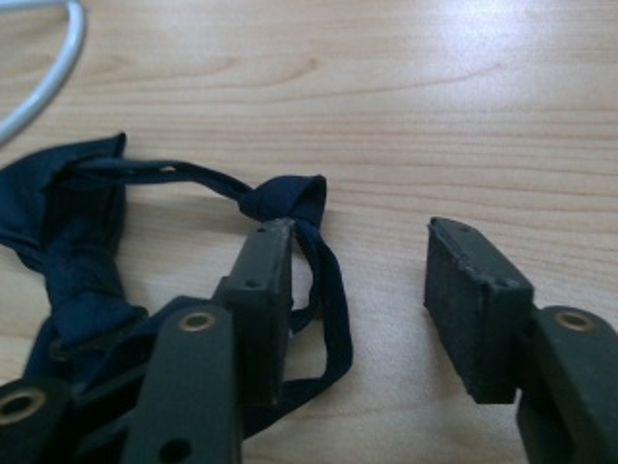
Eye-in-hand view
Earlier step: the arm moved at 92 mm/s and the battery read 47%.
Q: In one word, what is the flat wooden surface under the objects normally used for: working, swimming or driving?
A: Working
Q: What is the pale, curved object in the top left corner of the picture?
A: It looks like a white or light grey cable.
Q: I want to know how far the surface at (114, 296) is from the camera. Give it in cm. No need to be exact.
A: about 11 cm
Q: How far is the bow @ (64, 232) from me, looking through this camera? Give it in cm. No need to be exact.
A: about 12 cm
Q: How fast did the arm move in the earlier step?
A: The arm moved at 92 mm/s.
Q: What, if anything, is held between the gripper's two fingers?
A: Nothing, the jaws are open
